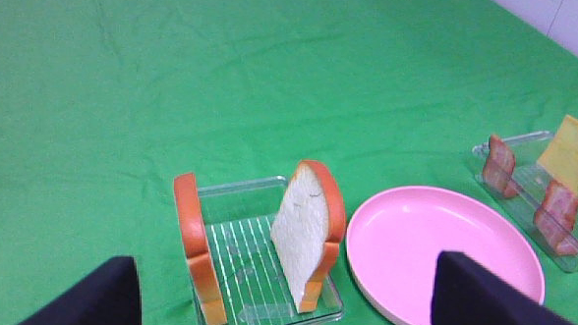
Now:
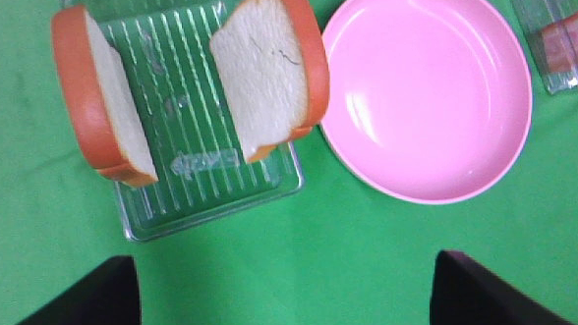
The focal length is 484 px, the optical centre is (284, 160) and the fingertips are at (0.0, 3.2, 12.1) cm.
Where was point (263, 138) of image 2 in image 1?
[307, 272]
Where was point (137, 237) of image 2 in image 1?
out of view
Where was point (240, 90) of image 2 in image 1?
[290, 250]
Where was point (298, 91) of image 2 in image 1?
[323, 212]
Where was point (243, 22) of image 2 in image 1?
[289, 197]
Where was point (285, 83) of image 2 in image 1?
[315, 213]
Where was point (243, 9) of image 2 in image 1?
[288, 189]
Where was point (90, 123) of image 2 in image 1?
[192, 228]
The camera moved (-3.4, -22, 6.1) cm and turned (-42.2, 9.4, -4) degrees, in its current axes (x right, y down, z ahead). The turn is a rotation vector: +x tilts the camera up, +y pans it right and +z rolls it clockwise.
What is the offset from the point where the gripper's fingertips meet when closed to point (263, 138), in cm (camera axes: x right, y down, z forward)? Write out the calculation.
In image 1: (307, 272)
Lens distortion: small
Without the rotation = (307, 272) rotated by (42.2, -9.4, 4) degrees = (227, -113)
Parallax in y = -113 - 138 = -251 px
Pixels from centre = -113 - 160 = -273 px
Depth = (focal length * move down - pixels from centre * move ahead) / parallax = (484 * (-22) - (-273) * 6.1) / (-251) = (-10648 - (-1665.3)) / (-251) = -8982.7 / (-251) = 35.8 cm
Right of the camera = (x - centre x) * depth / focal length = (263 - 284) * 35.8 / 484 = -1.6 cm
Down from the camera = (y - centre y) * depth / focal length = (138 - 160) * 35.8 / 484 = -1.6 cm
Offset = (right, down, depth) - fingertips = (-1.6, -1.6, 35.8) - (0.0, 3.2, 12.1) = (-1.6, -4.8, 23.7) cm
Between the fingers? no
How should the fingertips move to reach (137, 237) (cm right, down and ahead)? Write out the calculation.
In image 1: out of view, so can't triangulate
Estimated depth: about 33.9 cm
Right of the camera = (x - centre x) * depth / focal length = (137 - 284) * 33.9 / 484 = -10.3 cm
Down from the camera = (y - centre y) * depth / focal length = (237 - 160) * 33.9 / 484 = 5.4 cm
Offset = (right, down, depth) - fingertips = (-10.3, 5.4, 33.9) - (0.0, 3.2, 12.1) = (-10.3, 2.2, 21.8) cm
Between the fingers? no
